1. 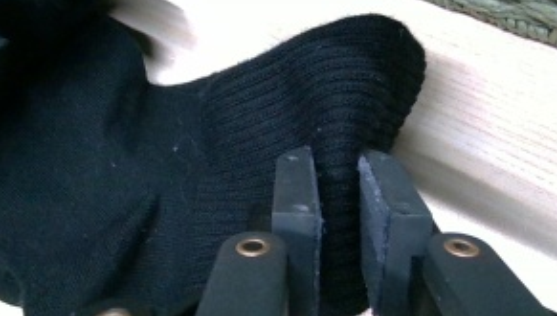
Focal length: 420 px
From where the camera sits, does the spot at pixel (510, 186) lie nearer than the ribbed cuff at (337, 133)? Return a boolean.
False
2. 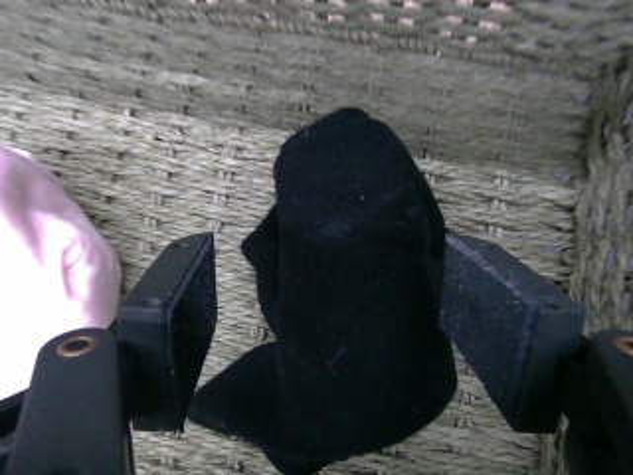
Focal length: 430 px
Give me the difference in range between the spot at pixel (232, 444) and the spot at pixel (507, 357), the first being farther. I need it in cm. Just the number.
8.4
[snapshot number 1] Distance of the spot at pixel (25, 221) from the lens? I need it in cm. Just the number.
11.9
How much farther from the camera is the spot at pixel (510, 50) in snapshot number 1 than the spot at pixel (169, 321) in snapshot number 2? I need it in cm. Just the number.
6.2
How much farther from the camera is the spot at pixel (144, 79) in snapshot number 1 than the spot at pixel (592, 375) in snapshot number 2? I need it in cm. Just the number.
8.7
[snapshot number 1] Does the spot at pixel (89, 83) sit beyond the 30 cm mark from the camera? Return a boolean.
False
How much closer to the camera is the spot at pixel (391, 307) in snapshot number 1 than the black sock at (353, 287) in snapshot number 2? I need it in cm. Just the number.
3.0
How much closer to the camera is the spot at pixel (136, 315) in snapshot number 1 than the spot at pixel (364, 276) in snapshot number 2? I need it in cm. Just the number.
4.9
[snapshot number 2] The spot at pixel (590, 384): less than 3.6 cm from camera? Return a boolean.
False
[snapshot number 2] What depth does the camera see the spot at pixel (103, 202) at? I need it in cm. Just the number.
17.1
